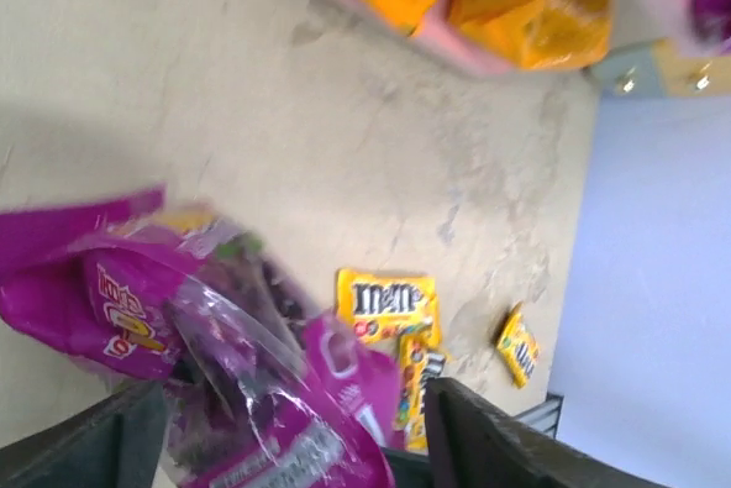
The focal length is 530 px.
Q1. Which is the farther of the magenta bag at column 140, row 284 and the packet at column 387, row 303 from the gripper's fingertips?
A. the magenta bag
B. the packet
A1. B

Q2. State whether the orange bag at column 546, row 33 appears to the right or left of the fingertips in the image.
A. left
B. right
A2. B

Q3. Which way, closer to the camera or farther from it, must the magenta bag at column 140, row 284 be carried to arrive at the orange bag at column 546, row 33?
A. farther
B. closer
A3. A

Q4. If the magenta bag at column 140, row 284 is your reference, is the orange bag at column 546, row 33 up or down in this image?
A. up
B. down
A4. A

